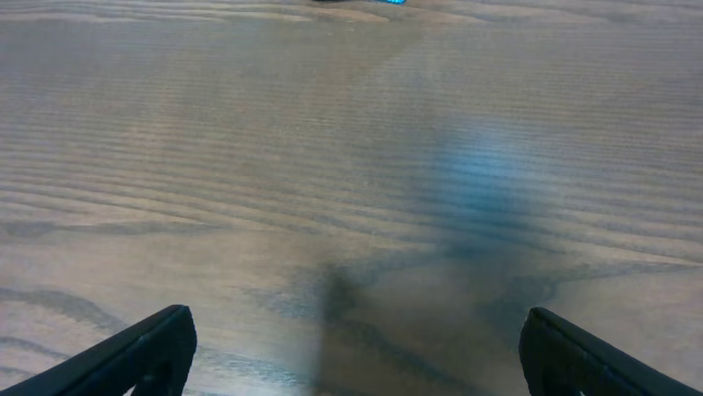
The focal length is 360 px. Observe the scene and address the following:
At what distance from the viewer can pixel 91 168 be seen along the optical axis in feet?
0.79

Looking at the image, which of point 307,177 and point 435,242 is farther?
point 307,177

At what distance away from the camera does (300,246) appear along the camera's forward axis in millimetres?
201

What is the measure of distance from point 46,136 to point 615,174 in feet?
1.24

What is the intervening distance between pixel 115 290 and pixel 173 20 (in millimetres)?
231

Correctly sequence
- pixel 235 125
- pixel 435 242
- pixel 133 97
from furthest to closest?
pixel 133 97 → pixel 235 125 → pixel 435 242

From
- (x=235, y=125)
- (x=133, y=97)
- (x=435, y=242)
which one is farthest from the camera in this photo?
(x=133, y=97)

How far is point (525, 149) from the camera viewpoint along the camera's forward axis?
0.704ft

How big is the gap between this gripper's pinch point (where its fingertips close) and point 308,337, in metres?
0.09

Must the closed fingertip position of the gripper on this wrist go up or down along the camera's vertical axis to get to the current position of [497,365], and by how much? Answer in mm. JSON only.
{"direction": "down", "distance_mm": 44}

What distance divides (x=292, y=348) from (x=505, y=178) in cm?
15.0

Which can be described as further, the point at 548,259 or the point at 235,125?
the point at 235,125

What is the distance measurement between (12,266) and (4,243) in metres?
0.02

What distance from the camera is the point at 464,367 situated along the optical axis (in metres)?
0.17

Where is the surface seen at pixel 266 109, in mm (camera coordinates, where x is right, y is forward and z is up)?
(-61, 248, 62)

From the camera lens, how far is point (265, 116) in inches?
9.68

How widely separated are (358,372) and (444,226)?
0.09 metres

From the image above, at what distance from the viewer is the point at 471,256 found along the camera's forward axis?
189 millimetres

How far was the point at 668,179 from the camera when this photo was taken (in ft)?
0.65

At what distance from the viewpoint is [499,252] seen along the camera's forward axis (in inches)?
7.41

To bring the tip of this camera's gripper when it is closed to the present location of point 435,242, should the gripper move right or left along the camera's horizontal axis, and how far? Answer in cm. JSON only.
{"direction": "right", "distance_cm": 4.5}

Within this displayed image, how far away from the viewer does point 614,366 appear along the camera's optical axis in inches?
2.47

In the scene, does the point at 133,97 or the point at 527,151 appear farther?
the point at 133,97

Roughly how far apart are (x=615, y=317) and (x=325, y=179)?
166 mm

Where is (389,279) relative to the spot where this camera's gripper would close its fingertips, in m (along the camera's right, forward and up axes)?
(0.020, 0.092, -0.009)

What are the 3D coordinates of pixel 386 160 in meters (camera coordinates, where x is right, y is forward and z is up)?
(0.020, 0.220, 0.024)

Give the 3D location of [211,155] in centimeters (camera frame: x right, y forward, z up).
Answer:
(-9.4, 23.5, 2.8)
